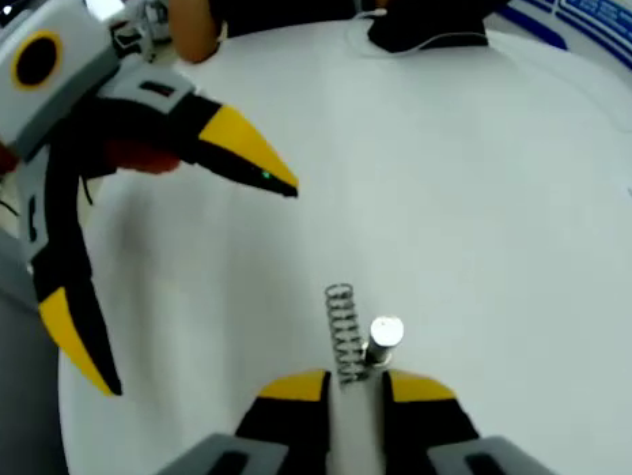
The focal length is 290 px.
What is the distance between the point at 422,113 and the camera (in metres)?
0.242

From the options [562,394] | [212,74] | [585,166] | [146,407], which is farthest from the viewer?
[212,74]

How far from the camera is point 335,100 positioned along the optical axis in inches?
10.43

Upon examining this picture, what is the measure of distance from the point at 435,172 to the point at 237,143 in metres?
0.155

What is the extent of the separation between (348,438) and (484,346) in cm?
8.9

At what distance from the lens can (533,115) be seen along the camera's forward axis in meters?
0.238

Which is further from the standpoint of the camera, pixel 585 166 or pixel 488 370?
pixel 585 166

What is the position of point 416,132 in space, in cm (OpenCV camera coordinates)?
(8.5, -9.2, 22.7)

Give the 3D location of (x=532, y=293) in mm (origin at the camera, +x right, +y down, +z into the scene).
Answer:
(135, 36, 141)

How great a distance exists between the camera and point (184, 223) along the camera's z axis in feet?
0.657

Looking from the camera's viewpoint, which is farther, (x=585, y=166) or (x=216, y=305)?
(x=585, y=166)

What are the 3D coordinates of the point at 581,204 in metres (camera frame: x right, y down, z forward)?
(0.228, -0.029, 0.169)

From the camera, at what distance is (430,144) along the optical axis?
0.217m

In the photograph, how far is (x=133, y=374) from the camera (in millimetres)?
143

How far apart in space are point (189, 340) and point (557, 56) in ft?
2.631

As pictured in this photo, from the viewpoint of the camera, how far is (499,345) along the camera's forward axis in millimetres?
129

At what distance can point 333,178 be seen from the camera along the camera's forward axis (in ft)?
0.677

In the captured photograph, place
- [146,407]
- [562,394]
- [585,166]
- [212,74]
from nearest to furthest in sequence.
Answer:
[562,394] → [146,407] → [585,166] → [212,74]

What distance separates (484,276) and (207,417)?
18.3 cm

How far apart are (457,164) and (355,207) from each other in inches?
3.72

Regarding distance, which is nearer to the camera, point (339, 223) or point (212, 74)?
point (339, 223)

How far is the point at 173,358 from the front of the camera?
0.148 m

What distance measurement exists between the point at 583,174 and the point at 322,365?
295mm
